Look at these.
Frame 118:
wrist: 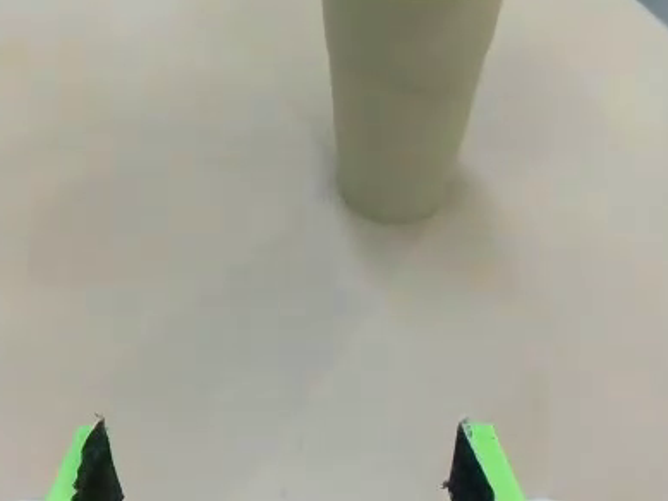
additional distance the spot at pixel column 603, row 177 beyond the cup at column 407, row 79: 12.4 centimeters
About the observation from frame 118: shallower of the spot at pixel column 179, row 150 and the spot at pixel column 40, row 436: the spot at pixel column 40, row 436
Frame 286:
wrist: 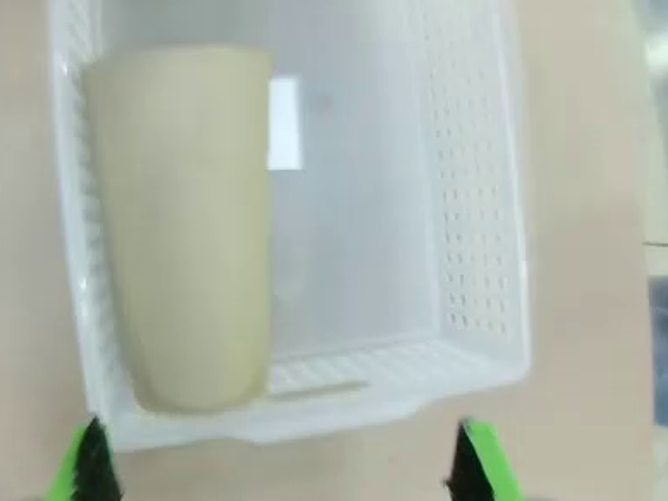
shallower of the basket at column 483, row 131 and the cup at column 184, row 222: the cup
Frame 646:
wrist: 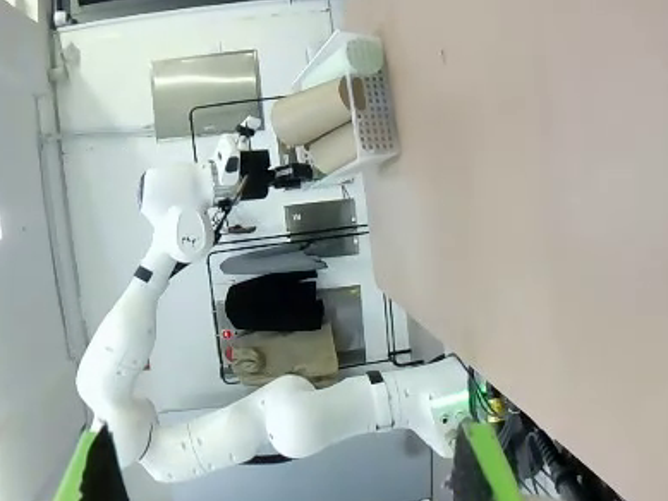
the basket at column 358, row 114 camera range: 93.3 centimeters
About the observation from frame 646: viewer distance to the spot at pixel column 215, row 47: 412.4 centimeters
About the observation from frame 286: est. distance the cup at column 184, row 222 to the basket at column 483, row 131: 16.4 centimeters
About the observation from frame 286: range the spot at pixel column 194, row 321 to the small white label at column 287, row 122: 14.0 centimeters
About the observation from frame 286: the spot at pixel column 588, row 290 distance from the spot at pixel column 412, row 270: 13.8 centimeters
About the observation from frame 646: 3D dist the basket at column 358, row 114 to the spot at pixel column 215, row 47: 351.8 centimeters
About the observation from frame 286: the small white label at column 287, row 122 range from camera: 34.3 centimeters
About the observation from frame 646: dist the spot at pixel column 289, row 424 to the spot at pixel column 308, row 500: 361.3 centimeters
